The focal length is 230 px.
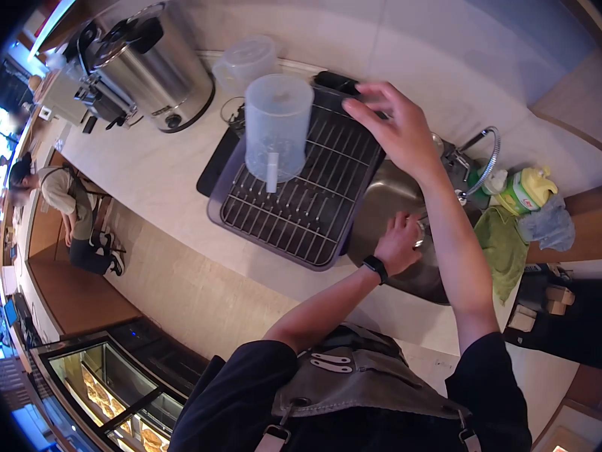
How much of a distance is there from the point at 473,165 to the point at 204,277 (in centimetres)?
162.1

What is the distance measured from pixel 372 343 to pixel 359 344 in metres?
0.031

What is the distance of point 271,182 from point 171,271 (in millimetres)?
1465

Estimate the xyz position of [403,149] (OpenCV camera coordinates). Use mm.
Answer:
(118, -89, 239)

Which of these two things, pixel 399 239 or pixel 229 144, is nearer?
pixel 399 239

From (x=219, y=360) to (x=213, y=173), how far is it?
495mm

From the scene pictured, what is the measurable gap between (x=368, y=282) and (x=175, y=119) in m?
0.715

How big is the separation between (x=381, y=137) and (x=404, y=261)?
0.937 ft

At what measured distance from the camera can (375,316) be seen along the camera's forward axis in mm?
550

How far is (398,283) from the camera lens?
0.784m

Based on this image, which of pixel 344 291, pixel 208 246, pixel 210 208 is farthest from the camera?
pixel 208 246

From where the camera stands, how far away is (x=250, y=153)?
19.51 inches

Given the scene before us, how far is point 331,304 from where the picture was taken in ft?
1.317

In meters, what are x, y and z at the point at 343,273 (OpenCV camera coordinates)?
(0.110, 0.123, 0.583)

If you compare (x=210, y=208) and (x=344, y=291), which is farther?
(x=210, y=208)

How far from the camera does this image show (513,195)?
0.461 metres

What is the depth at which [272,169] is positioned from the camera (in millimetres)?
455

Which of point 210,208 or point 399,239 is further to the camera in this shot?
point 210,208

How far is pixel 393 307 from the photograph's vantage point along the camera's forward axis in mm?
546

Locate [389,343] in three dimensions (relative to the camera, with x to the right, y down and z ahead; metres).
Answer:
(0.201, 0.274, 0.459)

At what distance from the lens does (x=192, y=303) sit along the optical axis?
1462 millimetres

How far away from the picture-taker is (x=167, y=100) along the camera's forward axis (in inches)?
21.93

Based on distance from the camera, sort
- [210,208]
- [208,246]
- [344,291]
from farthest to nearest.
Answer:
[208,246] → [210,208] → [344,291]
